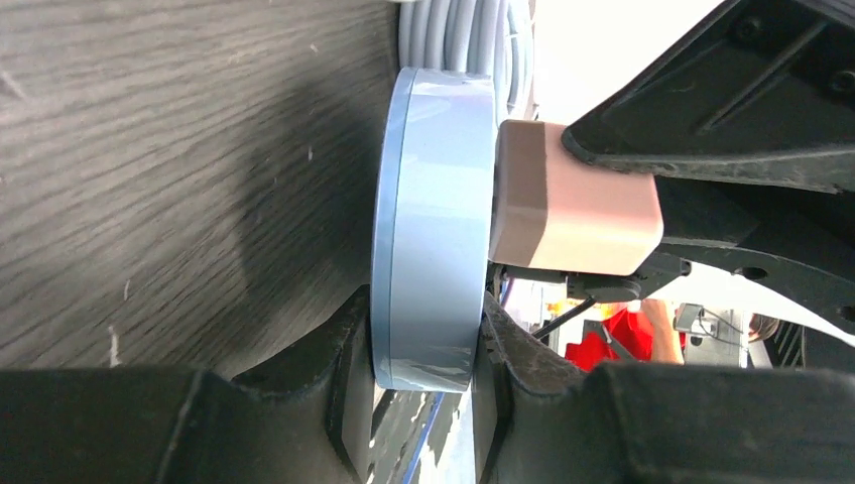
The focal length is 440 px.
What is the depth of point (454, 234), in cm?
10.4
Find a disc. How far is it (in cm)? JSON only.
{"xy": [435, 184], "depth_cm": 10.5}
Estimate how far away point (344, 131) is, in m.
0.160
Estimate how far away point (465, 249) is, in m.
0.105
